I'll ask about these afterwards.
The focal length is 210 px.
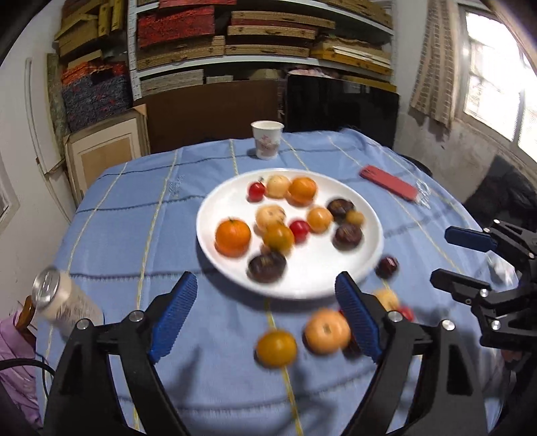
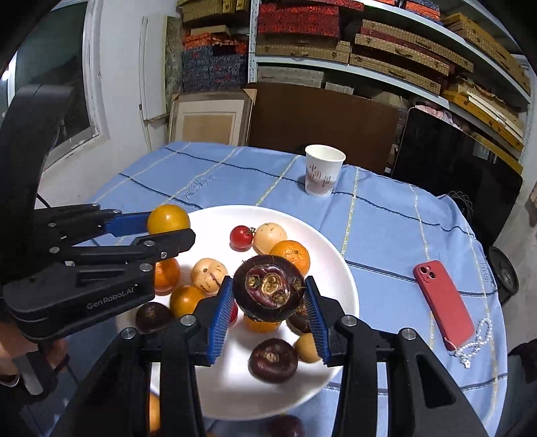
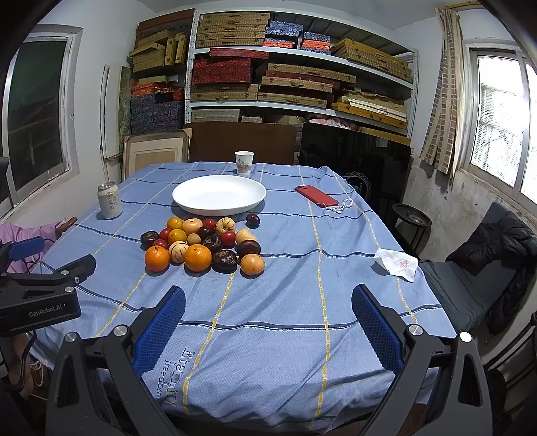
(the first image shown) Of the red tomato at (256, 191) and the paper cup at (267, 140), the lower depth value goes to the red tomato.
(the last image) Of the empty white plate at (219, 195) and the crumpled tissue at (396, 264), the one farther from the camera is the empty white plate.
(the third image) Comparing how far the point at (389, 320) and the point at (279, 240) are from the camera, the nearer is the point at (389, 320).
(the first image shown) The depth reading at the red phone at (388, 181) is 41.1 centimeters.
